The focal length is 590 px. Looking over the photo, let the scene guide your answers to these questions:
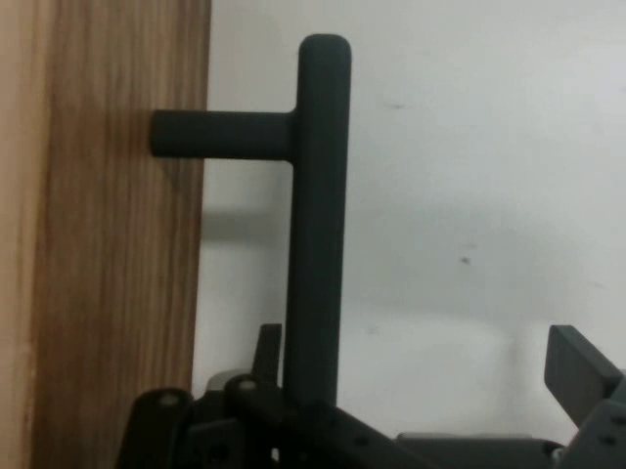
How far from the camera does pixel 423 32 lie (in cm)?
24.1

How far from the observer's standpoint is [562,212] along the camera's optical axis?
0.229 meters

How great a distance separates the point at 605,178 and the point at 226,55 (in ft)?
0.521

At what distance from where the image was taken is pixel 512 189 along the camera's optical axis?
0.232m

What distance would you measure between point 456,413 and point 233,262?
106mm

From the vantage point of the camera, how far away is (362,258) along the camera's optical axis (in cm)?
23.6

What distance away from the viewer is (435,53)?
23.9 cm

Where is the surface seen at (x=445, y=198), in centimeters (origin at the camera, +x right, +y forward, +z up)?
(5.2, 23.5, 1.4)

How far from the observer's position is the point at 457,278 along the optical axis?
0.761 feet

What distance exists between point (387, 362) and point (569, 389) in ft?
0.274

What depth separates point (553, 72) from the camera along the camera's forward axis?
234mm

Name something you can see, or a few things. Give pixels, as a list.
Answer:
- handle (318, 195)

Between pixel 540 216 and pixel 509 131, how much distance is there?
1.40 inches

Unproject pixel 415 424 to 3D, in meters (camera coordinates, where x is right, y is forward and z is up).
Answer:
(0.039, 0.230, -0.074)

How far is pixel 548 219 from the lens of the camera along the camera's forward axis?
0.230 metres
